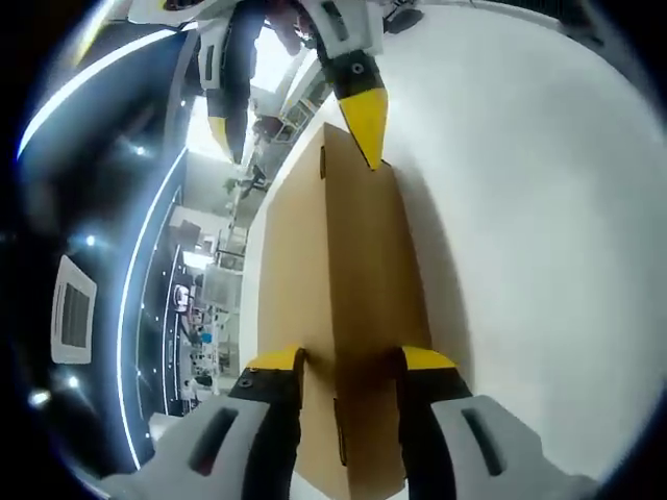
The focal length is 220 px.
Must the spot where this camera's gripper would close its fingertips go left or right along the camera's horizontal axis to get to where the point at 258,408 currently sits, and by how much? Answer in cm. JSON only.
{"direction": "left", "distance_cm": 2.5}

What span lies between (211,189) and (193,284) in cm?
397.8

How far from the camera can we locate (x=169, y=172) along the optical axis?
3.831m

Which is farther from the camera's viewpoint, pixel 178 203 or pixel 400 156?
pixel 178 203

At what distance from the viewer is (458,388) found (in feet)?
0.214

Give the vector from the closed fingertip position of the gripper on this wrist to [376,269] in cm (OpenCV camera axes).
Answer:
(2.4, -4.1, 2.2)

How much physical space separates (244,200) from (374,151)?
4234 millimetres

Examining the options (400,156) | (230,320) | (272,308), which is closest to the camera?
(272,308)

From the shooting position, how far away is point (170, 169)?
392.8cm

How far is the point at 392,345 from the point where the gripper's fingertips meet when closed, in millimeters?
32

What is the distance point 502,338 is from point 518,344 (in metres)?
0.013

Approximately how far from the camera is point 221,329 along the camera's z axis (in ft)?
7.862

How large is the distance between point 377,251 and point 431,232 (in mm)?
60

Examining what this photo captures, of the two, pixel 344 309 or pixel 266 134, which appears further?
pixel 266 134

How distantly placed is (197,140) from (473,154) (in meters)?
6.454

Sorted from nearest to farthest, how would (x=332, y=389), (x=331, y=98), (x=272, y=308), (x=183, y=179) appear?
(x=332, y=389), (x=272, y=308), (x=331, y=98), (x=183, y=179)

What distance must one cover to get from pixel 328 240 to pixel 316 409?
10.1 centimetres

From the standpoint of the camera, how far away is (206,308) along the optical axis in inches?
106.98

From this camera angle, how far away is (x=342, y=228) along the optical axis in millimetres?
141

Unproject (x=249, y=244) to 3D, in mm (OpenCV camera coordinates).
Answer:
(-442, -49, 956)

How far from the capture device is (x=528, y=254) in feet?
0.351

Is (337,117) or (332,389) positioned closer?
(332,389)

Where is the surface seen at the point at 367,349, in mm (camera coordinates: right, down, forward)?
(12, 52, 114)

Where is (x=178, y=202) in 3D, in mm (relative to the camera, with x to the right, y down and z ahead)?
(-5043, -1580, 5162)

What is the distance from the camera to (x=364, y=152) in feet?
0.376

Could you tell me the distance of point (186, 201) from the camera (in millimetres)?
5444

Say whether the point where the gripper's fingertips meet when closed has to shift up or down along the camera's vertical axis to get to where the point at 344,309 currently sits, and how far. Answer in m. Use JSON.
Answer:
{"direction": "up", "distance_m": 0.021}
